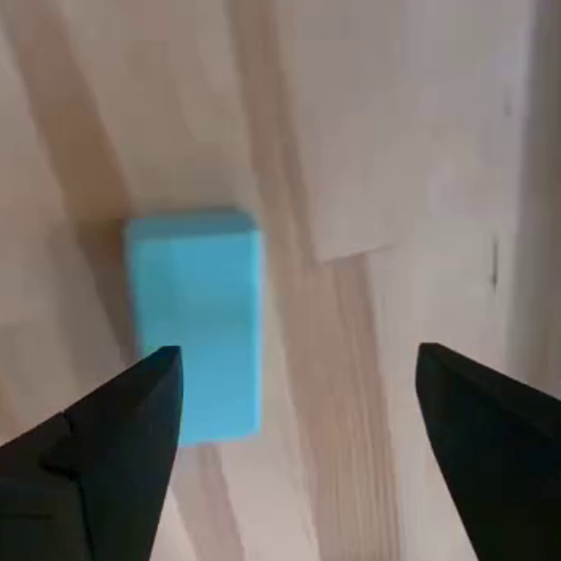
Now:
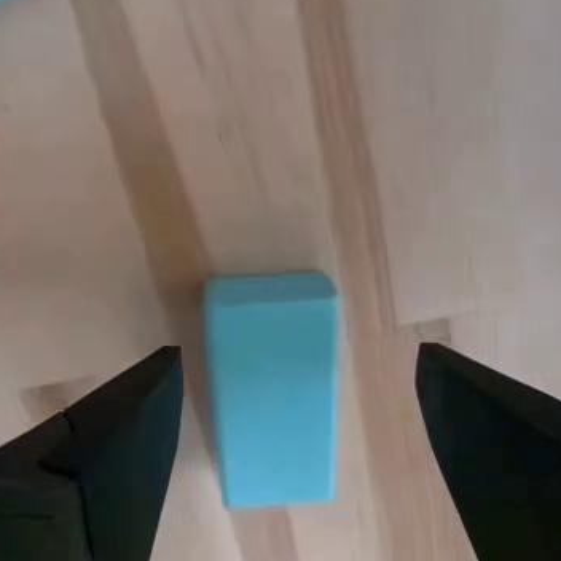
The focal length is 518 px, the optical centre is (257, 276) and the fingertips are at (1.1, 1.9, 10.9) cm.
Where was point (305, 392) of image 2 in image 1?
[230, 333]
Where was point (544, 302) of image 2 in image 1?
[448, 236]
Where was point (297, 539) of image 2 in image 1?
[224, 471]
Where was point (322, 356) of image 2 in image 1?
[244, 292]
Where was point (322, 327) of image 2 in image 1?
[243, 262]
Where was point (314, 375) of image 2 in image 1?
[239, 315]
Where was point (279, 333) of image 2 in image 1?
[202, 268]
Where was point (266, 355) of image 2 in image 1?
[190, 291]
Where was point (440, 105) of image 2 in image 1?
[354, 42]
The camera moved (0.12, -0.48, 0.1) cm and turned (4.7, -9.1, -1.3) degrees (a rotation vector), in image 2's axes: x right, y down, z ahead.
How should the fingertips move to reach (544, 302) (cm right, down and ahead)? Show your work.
Match in image 1: (448, 236)
Lens distortion: small
With the camera's turn undone = (448, 236) rotated by (-4.7, 9.1, 1.3) degrees = (548, 283)
Parallax in y = 283 - 302 = -19 px
Pixels from centre = 283 - 276 = 7 px
Depth = (focal length * move down - pixels from centre * move ahead) / parallax = (518 * (-0.48) - 7 * 0.1) / (-19) = (-248.64 - 0.7) / (-19) = -249.34 / (-19) = 13.1 cm
Right of the camera = (x - centre x) * depth / focal length = (544 - 257) * 13.1 / 518 = 7.3 cm
Down from the camera = (y - centre y) * depth / focal length = (302 - 276) * 13.1 / 518 = 0.7 cm
From the fingertips = (right, down, depth) - fingertips = (7.3, 0.7, 13.1) - (1.1, 1.9, 10.9) = (6.2, -1.2, 2.2) cm
Is that point where the fingertips would close? no
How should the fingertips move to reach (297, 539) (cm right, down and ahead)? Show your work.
Match in image 1: (224, 471)
Lens distortion: small, but the shift is too small to rely on once the turn is undone
Estimated depth: about 16.3 cm
Right of the camera = (x - centre x) * depth / focal length = (297 - 257) * 16.3 / 518 = 1.3 cm
Down from the camera = (y - centre y) * depth / focal length = (539 - 276) * 16.3 / 518 = 8.3 cm
From the fingertips = (right, down, depth) - fingertips = (1.3, 8.3, 16.3) - (1.1, 1.9, 10.9) = (0.2, 6.4, 5.4) cm
Is that point where the fingertips would close? no
